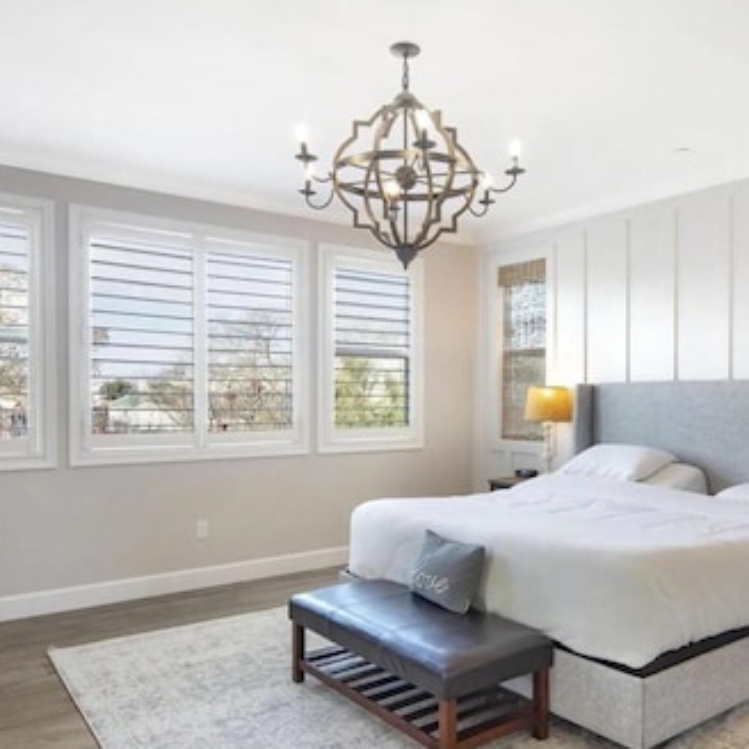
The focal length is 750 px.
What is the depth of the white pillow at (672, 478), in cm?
450.8
